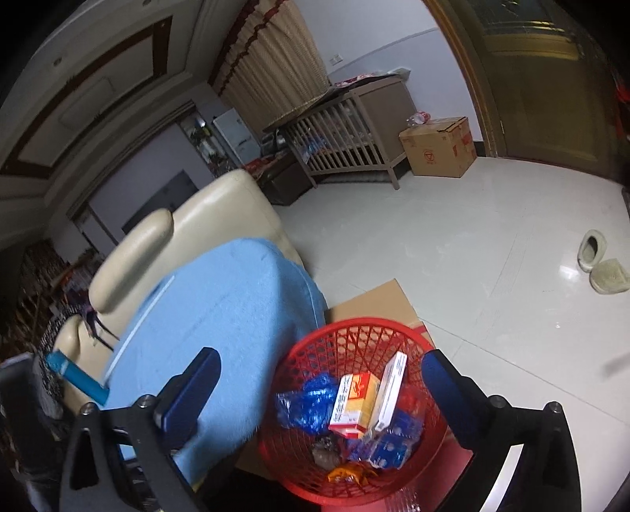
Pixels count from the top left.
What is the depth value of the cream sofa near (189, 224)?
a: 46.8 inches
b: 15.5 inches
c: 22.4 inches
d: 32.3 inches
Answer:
d
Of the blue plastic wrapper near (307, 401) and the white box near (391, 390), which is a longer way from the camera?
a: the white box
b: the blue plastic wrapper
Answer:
b
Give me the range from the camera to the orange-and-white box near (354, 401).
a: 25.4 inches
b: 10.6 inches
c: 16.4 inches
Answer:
b
